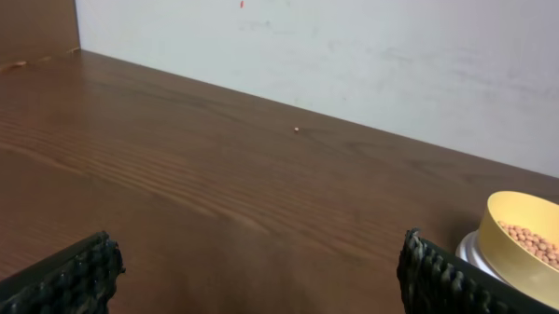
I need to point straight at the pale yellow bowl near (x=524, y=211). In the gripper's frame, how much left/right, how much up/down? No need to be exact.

right by 273 mm and down by 126 mm

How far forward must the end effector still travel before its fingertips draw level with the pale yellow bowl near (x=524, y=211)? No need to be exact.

182 mm

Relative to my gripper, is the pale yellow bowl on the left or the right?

right

